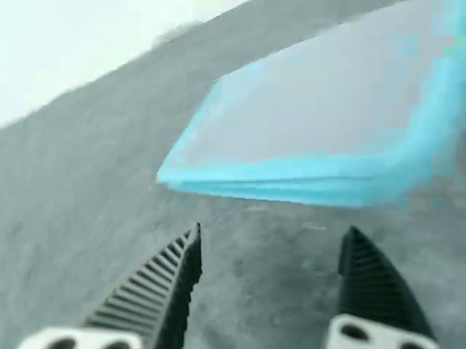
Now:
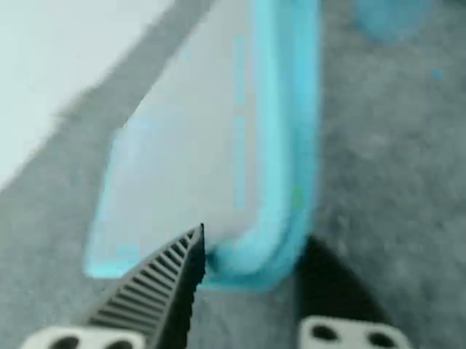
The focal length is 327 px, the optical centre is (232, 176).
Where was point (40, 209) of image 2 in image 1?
[114, 122]
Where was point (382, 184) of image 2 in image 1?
[458, 227]
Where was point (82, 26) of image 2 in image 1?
out of view
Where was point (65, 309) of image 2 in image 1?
[120, 218]
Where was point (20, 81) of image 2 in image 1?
out of view
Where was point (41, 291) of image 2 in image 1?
[100, 195]
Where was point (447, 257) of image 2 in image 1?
out of view
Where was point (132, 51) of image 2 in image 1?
[244, 11]
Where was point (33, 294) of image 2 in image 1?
[90, 194]
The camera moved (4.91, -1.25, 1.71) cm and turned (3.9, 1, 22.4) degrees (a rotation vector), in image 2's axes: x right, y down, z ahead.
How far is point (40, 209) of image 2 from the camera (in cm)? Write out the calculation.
In image 1: (114, 122)
Lens distortion: small
Corrected for the turn = (114, 122) rotated by (-3.9, -1, -22.4) degrees = (101, 194)
Disparity in x = 101 - 40 = 61 px
Pixels from centre = 101 - 232 = -131 px
Depth = (focal length × move right - pixels from centre × move ahead) / disparity = (327 × 4.91 - (-131) × 1.71) / 61 = (1605.57 - (-224.01)) / 61 = 1829.58 / 61 = 30.0 cm
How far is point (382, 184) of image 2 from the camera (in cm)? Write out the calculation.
In image 1: (458, 227)
Lens distortion: small
Corrected for the turn = (458, 227) rotated by (-3.9, -1, -22.4) degrees = (457, 160)
Disparity in x = 457 - 382 = 75 px
Pixels from centre = 457 - 232 = 225 px
Depth = (focal length × move right - pixels from centre × move ahead) / disparity = (327 × 4.91 - 225 × 1.71) / 75 = (1605.57 - 384.75) / 75 = 1220.82 / 75 = 16.3 cm
